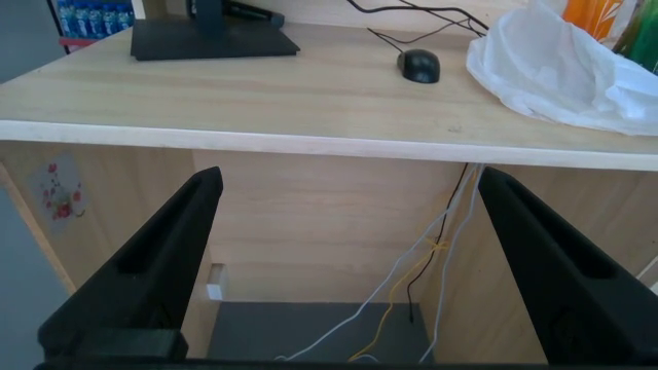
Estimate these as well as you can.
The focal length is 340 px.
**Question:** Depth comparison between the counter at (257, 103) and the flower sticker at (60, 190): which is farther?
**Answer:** the flower sticker

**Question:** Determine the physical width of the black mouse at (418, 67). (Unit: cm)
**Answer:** ~5.7 cm

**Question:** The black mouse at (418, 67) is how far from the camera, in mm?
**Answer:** ~447 mm

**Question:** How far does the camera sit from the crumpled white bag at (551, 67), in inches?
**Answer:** ~14.2 in

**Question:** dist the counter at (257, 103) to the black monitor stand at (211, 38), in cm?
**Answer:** ~22.1 cm

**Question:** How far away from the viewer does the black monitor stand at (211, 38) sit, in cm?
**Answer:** ~49.4 cm

